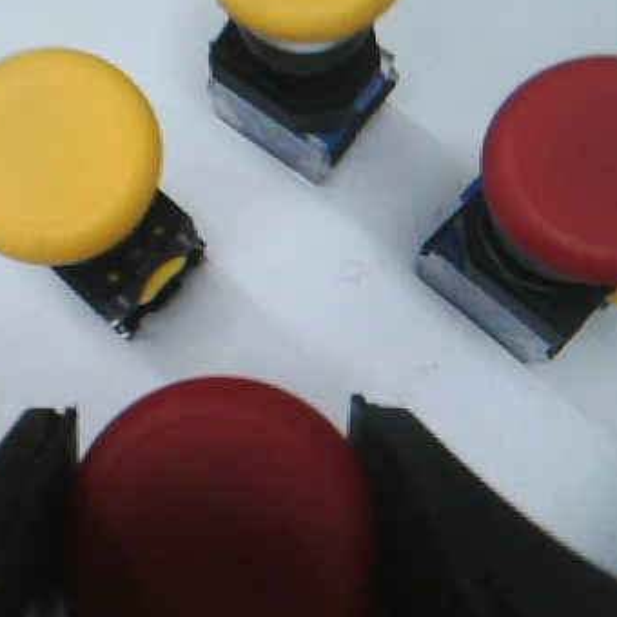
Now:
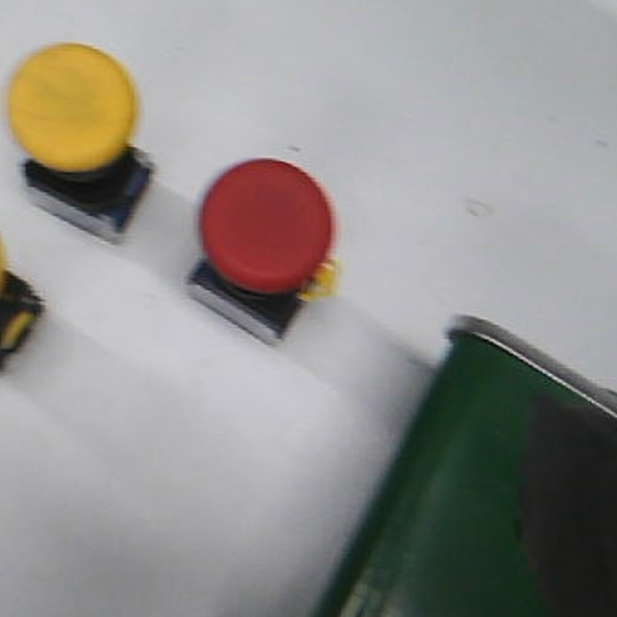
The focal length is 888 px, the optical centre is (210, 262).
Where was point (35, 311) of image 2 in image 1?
[191, 257]
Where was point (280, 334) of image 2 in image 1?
[553, 349]
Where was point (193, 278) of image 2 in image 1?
[431, 247]
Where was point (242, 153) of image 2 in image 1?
[518, 78]
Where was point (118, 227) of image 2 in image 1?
[332, 159]
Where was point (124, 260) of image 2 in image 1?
[328, 209]
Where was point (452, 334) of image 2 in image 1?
out of view
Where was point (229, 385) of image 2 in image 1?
[454, 411]
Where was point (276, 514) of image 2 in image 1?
hidden
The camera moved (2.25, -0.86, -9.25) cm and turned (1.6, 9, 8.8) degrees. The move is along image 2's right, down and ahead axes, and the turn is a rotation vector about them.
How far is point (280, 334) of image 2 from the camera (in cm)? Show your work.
Match in image 1: (553, 349)
Lens distortion: small
Without the rotation = (553, 349) rotated by (-1.6, -9, -8.8) degrees = (412, 329)
Shift in x = 412 − 280 = 132 px
Pixels from centre = 412 − 210 = 202 px
Depth = (focal length × move right − pixels from centre × move ahead) ÷ shift = (888 × 2.25 − 202 × (-9.25)) ÷ 132 = (1998 − (-1868.5)) ÷ 132 = 3866.5 ÷ 132 = 29.3 cm
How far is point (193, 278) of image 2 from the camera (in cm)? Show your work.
Match in image 1: (431, 247)
Lens distortion: small
Without the rotation = (431, 247) rotated by (-1.6, -9, -8.8) degrees = (285, 250)
Shift in x = 285 − 193 = 92 px
Pixels from centre = 285 − 210 = 75 px
Depth = (focal length × move right − pixels from centre × move ahead) ÷ shift = (888 × 2.25 − 75 × (-9.25)) ÷ 92 = (1998 − (-693.75)) ÷ 92 = 2691.75 ÷ 92 = 29.3 cm
